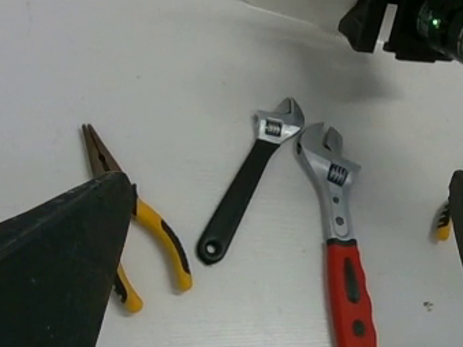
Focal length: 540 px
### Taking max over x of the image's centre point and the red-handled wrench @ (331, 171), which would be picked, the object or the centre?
the object

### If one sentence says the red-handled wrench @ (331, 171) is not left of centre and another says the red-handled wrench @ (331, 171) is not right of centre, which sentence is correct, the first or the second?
the first

